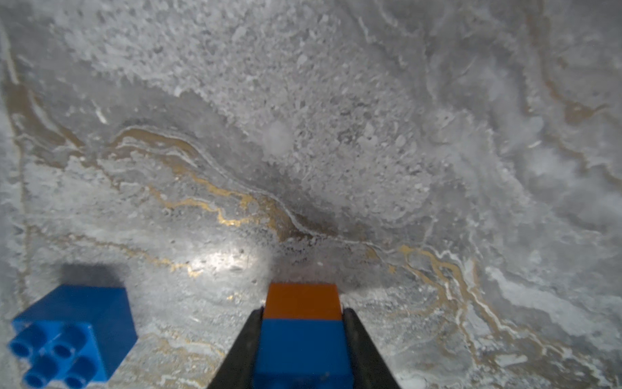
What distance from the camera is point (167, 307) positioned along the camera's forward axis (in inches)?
3.98

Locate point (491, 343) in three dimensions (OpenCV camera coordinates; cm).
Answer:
(8.8, 6.7, 11.4)

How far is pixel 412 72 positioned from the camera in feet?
0.246

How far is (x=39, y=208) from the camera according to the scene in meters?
0.085

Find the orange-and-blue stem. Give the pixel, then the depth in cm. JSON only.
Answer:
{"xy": [302, 322], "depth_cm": 8.2}

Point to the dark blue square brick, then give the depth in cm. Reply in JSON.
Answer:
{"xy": [73, 331], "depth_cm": 8.4}

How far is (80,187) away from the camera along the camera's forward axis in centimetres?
8.3

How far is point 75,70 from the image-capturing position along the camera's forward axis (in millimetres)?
71

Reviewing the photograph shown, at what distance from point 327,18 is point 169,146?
6.6cm

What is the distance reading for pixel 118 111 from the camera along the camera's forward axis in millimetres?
75

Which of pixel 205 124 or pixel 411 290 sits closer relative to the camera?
pixel 205 124

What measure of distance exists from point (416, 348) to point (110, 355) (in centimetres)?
13.8

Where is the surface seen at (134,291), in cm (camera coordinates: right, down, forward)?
(-7.8, 4.0, 9.8)

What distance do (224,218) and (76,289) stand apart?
0.073 m

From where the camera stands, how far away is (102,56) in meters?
0.070

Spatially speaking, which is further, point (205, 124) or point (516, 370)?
point (516, 370)

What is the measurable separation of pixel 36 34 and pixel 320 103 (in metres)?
0.090

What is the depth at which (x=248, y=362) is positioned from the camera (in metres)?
0.067
